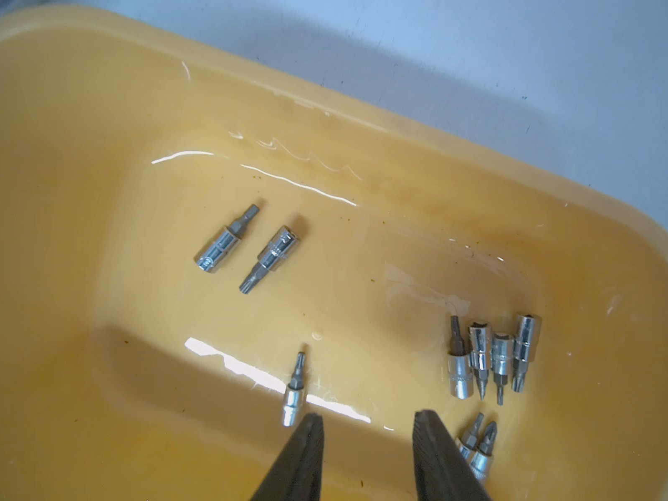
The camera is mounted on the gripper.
- Distance of the storage box located at <59, 129> from the lens?
[a] 11.2 cm
[b] 16.4 cm
[c] 7.6 cm
[d] 5.2 cm
- a
- What's the distance to point <504, 362> from the camera position?
[a] 7.5 cm
[b] 13.8 cm
[c] 4.1 cm
[d] 2.2 cm
- b
- Give me the range from the camera to point <552, 297>.
[a] 8.9 cm
[b] 14.1 cm
- b
- Measure the straight-line distance from point <504, 362> to the storage box located at <59, 129>.
[a] 44.4 cm
[b] 21.6 cm
[c] 10.5 cm
- b
- How far from the camera would you say point <633, 43> is?
[a] 4.8 cm
[b] 8.4 cm
[c] 14.6 cm
- c
- camera to point <150, 255> distance pls
[a] 9.1 cm
[b] 14.7 cm
- b
- What's the camera's distance to point <324, 309>?
[a] 23.6 cm
[b] 14.7 cm
- b
- What's the depth to point <31, 223>?
[a] 7.7 cm
[b] 12.0 cm
- b
